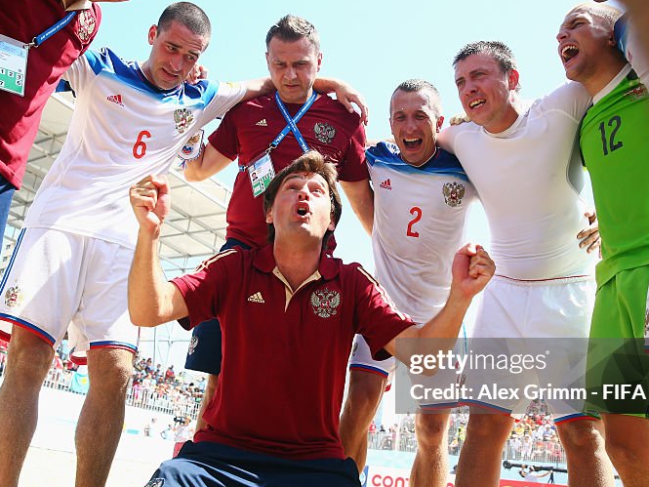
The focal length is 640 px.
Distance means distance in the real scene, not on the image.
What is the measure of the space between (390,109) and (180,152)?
4.70 feet

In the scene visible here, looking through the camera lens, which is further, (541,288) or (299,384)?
(541,288)

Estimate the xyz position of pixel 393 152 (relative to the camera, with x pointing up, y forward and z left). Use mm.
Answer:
(613, 4383, -467)

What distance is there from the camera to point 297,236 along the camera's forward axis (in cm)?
294

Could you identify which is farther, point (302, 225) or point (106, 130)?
point (106, 130)

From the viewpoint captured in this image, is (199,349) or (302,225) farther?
(199,349)

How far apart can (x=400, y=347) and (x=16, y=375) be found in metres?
1.89

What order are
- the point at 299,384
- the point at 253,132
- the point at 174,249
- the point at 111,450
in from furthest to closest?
the point at 174,249, the point at 253,132, the point at 111,450, the point at 299,384

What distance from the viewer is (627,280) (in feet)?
9.15

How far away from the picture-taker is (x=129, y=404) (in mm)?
18052

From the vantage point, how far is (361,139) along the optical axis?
172 inches

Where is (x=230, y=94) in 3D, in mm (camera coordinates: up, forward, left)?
(980, 4216, 619)

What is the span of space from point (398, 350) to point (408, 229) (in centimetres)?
155

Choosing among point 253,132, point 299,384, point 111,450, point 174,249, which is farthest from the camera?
point 174,249

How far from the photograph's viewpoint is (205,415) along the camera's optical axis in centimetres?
290

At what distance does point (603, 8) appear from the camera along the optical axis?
10.9 ft

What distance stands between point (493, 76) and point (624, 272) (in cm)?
158

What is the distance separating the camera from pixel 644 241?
9.17 ft

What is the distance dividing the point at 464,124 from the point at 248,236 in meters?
1.57

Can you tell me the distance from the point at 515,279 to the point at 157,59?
2.51 m

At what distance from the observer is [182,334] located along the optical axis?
106 ft

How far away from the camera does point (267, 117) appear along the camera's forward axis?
4076 mm

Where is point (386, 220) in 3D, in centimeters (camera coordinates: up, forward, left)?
(15, 425, -41)
